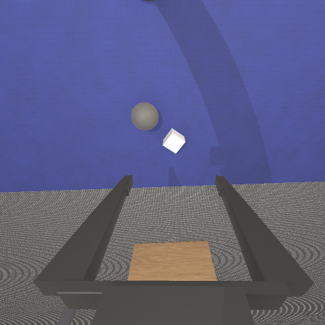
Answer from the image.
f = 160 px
What's the z-distance of the cube at (173, 141) from the camera? Measure in metres.
0.343
How much is the distance from the cube at (173, 141) to the ball at (144, 116)? Measure in metres.
0.084
Checking: how far is pixel (69, 58) from my camera right now? Measure in metres.
0.303
Verify: the ball at (144, 116) has smaller depth from the camera than pixel (55, 250).
yes
